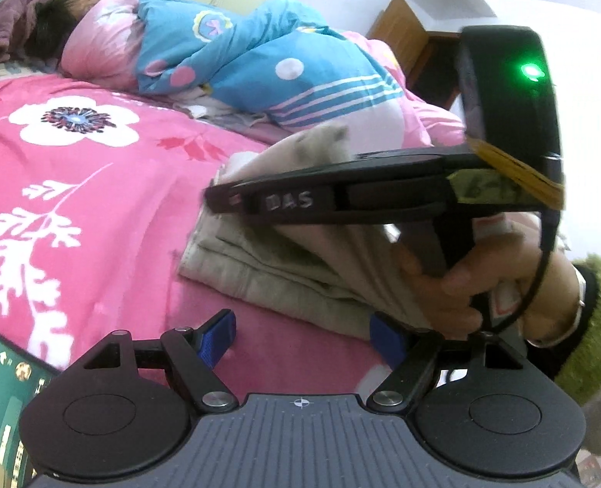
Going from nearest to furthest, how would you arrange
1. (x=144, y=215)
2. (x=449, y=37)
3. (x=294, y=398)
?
(x=294, y=398) < (x=144, y=215) < (x=449, y=37)

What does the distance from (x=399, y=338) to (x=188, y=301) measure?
0.12 meters

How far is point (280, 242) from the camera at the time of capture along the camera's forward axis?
187 mm

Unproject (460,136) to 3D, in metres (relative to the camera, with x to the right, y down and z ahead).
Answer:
(0.446, -0.304, 0.677)

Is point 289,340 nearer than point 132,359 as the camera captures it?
No

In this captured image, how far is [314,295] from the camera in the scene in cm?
19.5

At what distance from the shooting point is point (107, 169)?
24.1cm

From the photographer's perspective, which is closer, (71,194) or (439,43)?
(71,194)

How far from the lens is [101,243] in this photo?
0.16 m

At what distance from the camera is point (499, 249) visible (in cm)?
10.9

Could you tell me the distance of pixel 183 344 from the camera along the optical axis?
0.08 metres

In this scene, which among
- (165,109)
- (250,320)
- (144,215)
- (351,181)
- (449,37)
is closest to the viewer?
(351,181)

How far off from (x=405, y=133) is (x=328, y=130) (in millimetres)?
503

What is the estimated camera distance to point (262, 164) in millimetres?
150

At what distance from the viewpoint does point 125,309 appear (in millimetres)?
133

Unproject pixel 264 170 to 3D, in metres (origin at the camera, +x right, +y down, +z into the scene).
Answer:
(-0.019, -0.039, 0.150)

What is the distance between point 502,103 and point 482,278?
78 millimetres

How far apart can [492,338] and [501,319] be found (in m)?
0.06

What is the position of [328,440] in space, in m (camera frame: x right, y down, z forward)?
(0.006, 0.039, 0.048)

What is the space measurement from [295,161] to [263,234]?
0.06 meters

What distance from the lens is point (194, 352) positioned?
3.13 inches

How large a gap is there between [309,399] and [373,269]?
0.10m

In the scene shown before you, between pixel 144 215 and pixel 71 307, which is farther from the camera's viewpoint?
pixel 144 215
